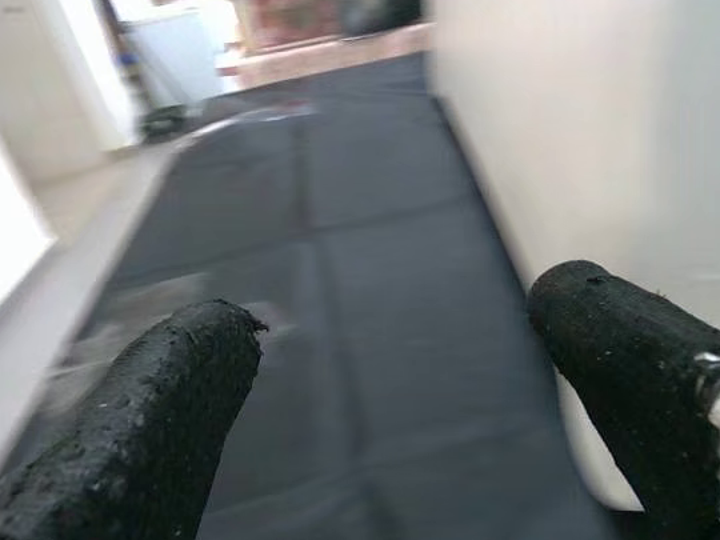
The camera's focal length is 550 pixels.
Q: How far back from the lens is point <195, 240>? Reply in plain English.
A: Somewhere near 37.7 centimetres.
Q: What's the depth of point <96, 471> in this frame? Reply in plain English.
A: I'd estimate 5.8 centimetres.
Q: Looking at this photo, what's the depth of point <166, 220>? Reply in plain English.
A: 41.9 centimetres or so.
Q: Distance from camera to point <663, 515>: does it exceed 13 centimetres? Reply YES or NO.
A: NO
Q: closer one? point <412, 214> / point <396, 468>
Reply in plain English.
A: It looks like point <396, 468> is nearer.
